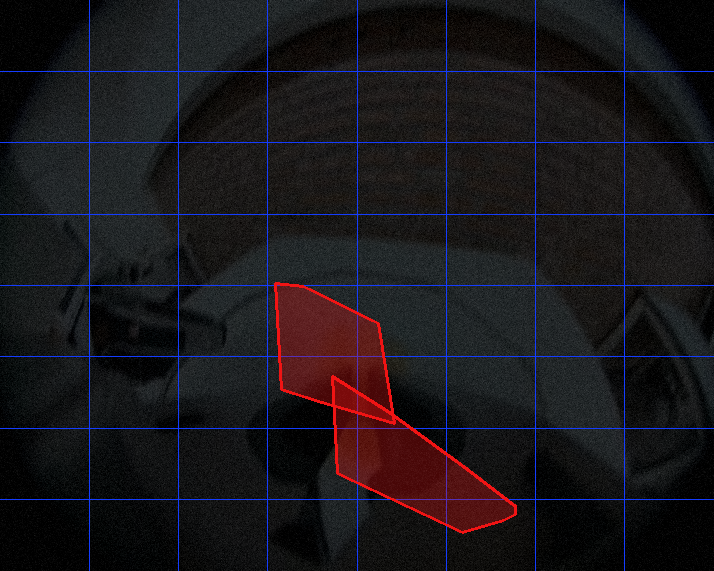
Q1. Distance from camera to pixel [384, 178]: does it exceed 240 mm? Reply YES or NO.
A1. YES

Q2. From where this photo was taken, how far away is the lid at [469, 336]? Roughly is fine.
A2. 201 mm

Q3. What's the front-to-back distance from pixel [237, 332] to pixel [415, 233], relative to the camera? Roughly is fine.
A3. 303 mm

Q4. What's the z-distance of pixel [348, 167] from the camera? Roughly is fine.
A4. 469 mm

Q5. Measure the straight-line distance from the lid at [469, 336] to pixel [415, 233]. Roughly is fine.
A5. 405 mm

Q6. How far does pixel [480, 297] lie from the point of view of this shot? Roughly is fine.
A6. 257 mm

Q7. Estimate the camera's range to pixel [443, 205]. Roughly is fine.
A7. 448 mm

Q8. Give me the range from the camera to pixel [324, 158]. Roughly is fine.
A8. 471 mm

